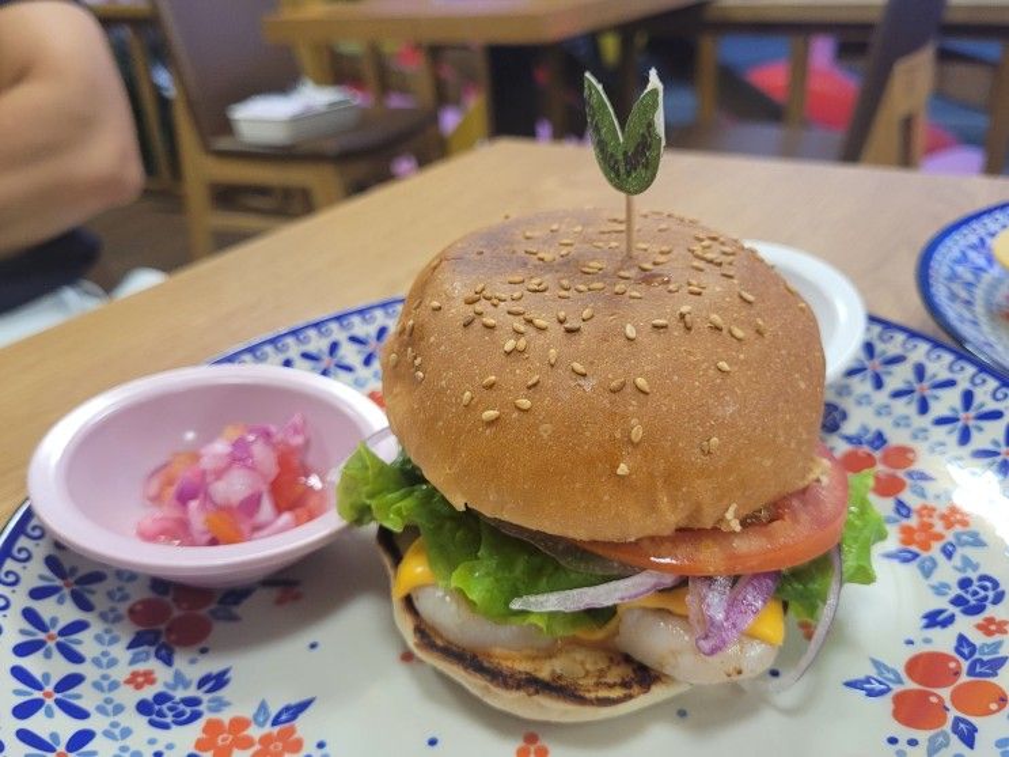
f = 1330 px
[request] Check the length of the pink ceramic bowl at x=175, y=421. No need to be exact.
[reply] 0.10 meters
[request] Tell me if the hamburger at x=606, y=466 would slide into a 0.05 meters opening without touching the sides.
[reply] nope
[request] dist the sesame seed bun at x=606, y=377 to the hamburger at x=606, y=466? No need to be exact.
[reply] 0.02 meters
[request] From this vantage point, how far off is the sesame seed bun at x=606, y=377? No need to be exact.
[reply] 0.29 meters
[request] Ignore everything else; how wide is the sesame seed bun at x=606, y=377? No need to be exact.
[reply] 0.10 meters
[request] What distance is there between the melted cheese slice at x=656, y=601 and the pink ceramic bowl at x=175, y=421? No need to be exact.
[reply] 0.16 meters
